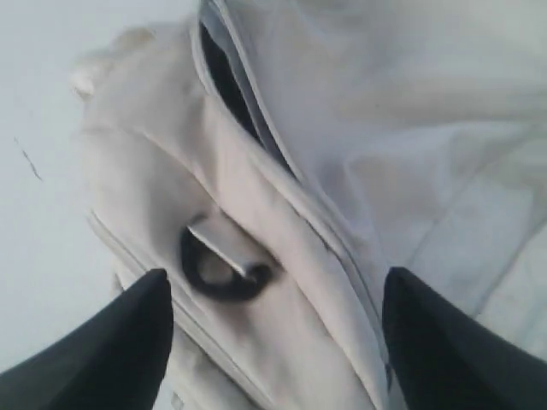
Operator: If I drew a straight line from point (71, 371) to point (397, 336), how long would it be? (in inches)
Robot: ~3.0 in
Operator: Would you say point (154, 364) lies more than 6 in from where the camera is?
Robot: Nope
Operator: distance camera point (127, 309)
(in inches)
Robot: ~3.6 in
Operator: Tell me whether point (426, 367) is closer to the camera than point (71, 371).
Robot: Nope
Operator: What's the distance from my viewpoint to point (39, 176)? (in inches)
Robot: ~14.1 in
